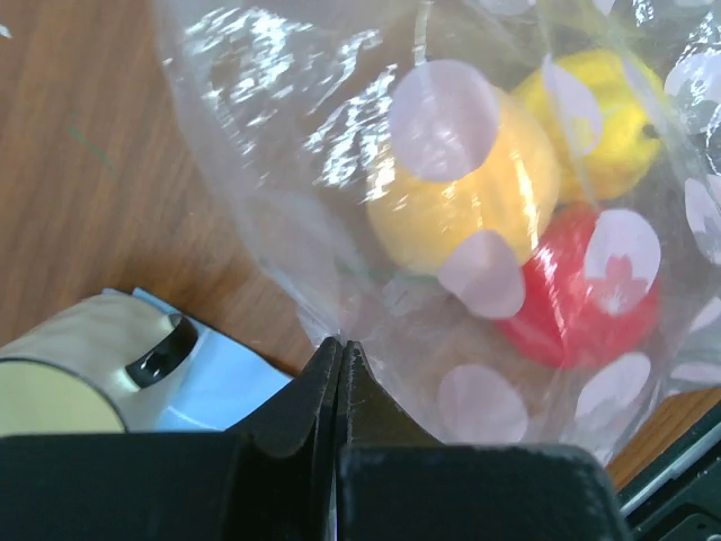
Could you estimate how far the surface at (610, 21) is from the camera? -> 21.5 centimetres
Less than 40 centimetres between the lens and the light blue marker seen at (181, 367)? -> I'd need a view that shows the light blue marker, and this one doesn't.
